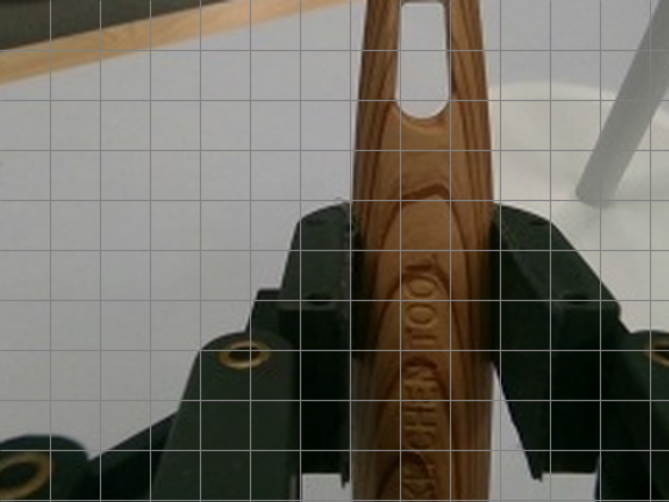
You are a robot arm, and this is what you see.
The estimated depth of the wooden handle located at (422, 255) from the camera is 9.4 cm.
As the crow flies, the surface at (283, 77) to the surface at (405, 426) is 34.1 cm.
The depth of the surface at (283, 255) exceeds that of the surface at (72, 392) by 5.4 cm.
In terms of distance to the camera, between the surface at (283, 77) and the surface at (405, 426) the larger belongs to the surface at (283, 77).
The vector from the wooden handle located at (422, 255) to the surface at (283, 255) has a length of 21.1 cm.
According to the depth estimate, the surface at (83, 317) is 27.2 cm from the camera.
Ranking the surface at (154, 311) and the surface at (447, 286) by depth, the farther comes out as the surface at (154, 311).
